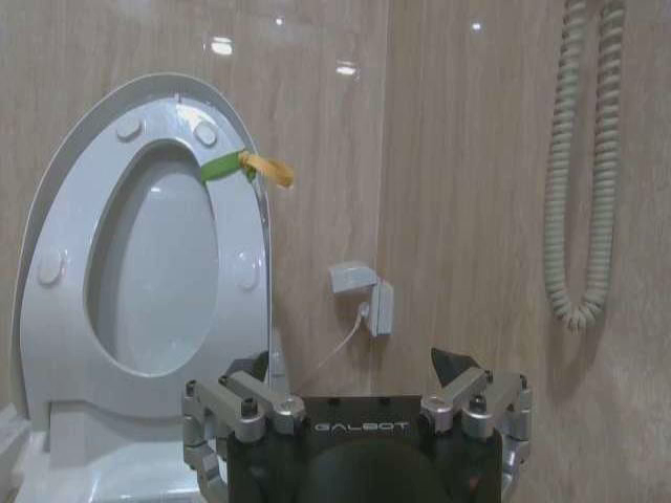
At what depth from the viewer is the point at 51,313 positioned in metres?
0.51

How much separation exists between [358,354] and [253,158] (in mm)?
582

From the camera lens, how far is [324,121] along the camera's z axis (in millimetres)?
939

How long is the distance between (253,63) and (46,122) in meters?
0.51

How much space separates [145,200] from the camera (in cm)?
61.3

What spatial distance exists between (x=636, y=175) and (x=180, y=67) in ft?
3.01

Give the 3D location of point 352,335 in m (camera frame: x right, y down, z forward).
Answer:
(0.040, 0.172, 1.000)

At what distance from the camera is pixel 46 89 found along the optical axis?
0.81m

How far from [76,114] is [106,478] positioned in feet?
2.13

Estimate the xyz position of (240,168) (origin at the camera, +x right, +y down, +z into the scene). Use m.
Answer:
(-0.174, -0.119, 0.600)

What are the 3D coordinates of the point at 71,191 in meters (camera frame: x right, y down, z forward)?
(-0.439, -0.082, 0.552)

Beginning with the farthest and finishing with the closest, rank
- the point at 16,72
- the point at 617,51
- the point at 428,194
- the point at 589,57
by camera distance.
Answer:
the point at 16,72 > the point at 428,194 > the point at 589,57 > the point at 617,51

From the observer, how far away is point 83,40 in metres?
0.81

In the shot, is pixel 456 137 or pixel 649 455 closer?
pixel 649 455

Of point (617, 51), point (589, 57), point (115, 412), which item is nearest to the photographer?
point (617, 51)

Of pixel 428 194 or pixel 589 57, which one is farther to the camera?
pixel 428 194

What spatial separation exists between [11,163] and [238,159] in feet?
2.10

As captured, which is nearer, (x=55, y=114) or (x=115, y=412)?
(x=115, y=412)

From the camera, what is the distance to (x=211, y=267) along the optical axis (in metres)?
0.63

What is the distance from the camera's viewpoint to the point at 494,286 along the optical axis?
1.538 feet

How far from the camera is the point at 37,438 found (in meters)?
0.54

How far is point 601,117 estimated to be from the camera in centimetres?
32.0

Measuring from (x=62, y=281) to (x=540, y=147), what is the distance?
68.7 cm
